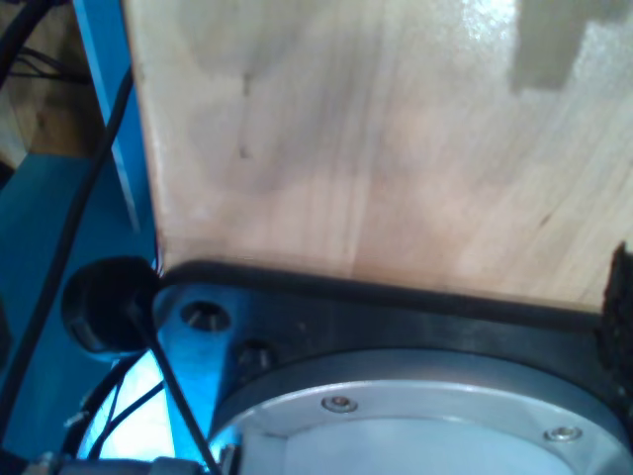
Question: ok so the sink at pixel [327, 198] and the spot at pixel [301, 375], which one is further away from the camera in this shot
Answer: sink not found

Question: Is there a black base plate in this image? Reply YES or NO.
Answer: YES

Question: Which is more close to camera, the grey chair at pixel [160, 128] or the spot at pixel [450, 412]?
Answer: not found

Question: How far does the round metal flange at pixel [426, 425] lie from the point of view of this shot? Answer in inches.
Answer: 5.7

